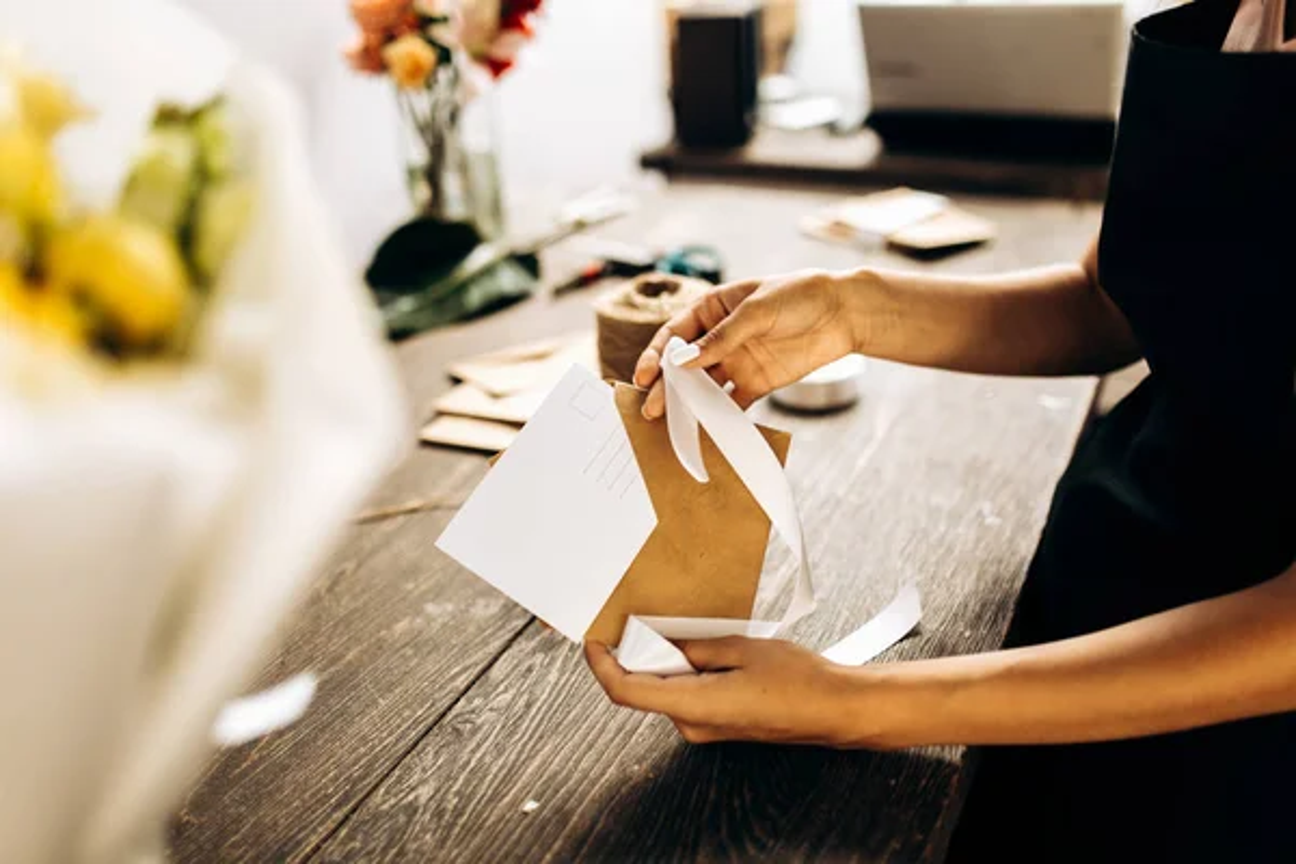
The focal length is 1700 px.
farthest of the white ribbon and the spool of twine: The spool of twine
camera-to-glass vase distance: 6 ft
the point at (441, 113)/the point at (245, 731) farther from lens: The point at (441, 113)
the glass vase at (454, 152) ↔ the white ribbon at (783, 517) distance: 3 ft
